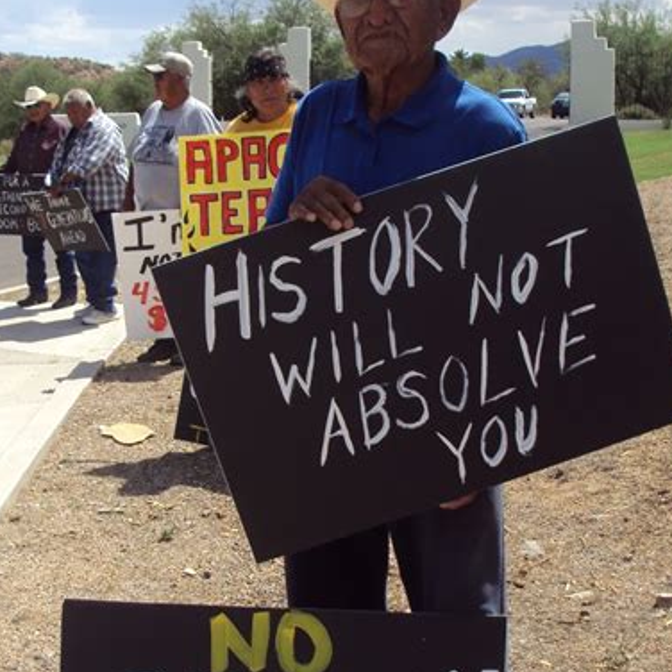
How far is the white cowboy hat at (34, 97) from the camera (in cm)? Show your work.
Endpoints: (14, 102), (59, 100)
Physical size ≈ 35.8 cm
Size in the image = sqrt((59 - 14)^2 + (102 - 100)^2) = 45 px
Focal length ≈ 1250 px
Depth = focal length * physical size / size in the image = 1250 * 35.8 / 45 = 994.4 cm
